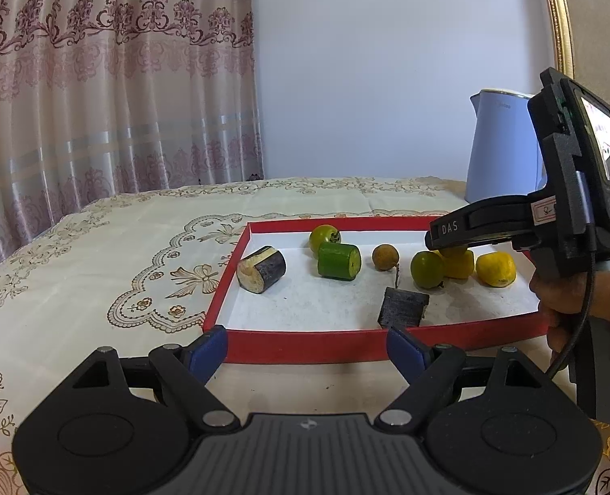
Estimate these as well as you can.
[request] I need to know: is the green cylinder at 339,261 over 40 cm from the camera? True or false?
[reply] false
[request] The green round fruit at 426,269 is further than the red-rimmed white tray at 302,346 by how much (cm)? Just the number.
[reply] 6.9
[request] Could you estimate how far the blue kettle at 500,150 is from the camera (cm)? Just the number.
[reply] 42.9
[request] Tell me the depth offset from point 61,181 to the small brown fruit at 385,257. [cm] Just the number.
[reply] -37.5
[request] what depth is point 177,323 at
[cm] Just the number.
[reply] 23.8
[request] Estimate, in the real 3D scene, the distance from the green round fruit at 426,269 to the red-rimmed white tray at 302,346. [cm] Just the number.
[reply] 13.6
